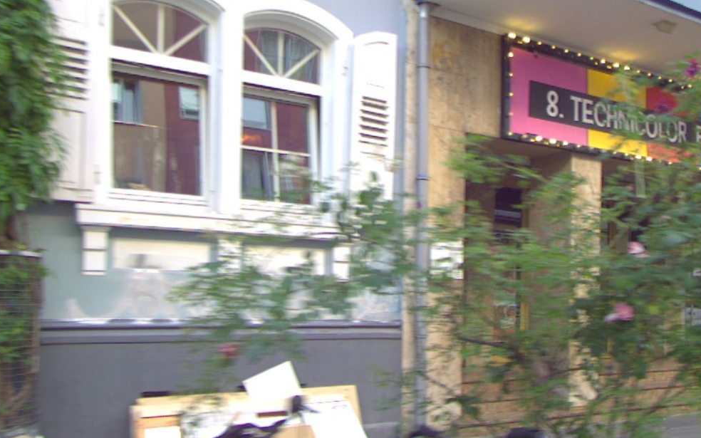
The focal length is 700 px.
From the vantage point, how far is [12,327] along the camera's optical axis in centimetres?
460

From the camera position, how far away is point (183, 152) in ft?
38.0

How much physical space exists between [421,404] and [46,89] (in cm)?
409

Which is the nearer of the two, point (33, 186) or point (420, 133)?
point (33, 186)

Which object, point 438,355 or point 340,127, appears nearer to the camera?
point 438,355

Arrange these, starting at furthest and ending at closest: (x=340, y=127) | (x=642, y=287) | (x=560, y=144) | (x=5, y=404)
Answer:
(x=560, y=144), (x=340, y=127), (x=5, y=404), (x=642, y=287)

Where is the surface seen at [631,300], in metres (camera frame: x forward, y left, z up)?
(2.50, -1.01, -0.28)

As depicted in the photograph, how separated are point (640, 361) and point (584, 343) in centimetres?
21

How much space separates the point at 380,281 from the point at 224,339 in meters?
0.61

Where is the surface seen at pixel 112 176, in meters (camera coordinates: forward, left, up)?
(6.05, 2.03, 0.34)

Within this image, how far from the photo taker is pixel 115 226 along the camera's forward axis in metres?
5.38

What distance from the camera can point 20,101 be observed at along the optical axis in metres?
4.65

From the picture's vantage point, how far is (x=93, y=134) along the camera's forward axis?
532 centimetres

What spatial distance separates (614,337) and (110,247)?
12.7ft

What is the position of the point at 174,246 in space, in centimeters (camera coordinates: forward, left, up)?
(559, 140, -22)

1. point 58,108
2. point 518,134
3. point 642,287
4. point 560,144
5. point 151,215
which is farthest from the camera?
point 560,144

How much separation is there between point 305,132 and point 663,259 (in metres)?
4.49

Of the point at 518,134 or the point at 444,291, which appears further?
the point at 518,134

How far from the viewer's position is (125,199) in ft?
18.3

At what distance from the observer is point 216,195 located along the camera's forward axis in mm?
5829

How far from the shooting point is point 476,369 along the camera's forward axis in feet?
10.6

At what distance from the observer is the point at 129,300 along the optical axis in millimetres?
5347

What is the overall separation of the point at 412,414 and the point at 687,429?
10.4 feet
